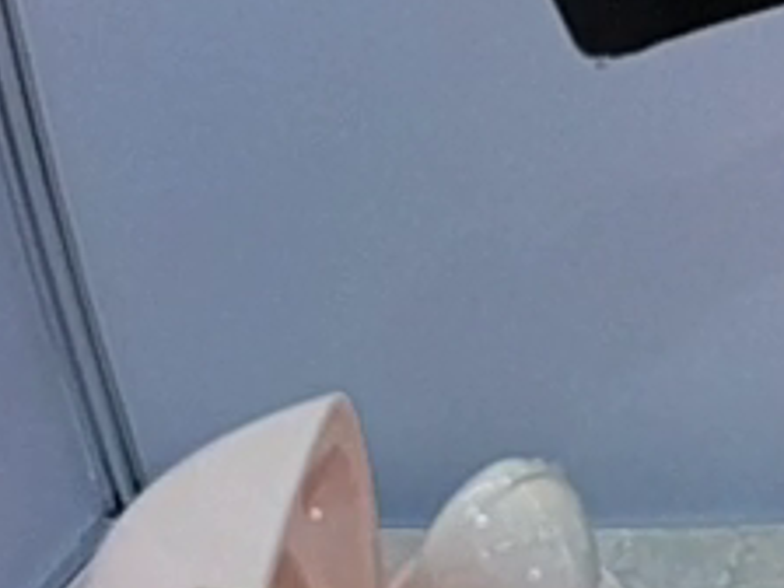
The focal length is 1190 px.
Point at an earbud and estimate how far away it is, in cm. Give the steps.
Pixel: (512, 565)
Edge pixels: (421, 574), (600, 574)
Size in the image = 600 − 421 = 179 px
True size ≈ 1.4 cm
Distance from the camera = focal length × true size / size in the image = 1190 × 1.4 / 179 = 9.3 cm
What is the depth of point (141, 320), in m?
0.951
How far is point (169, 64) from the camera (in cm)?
85.7
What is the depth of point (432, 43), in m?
0.800
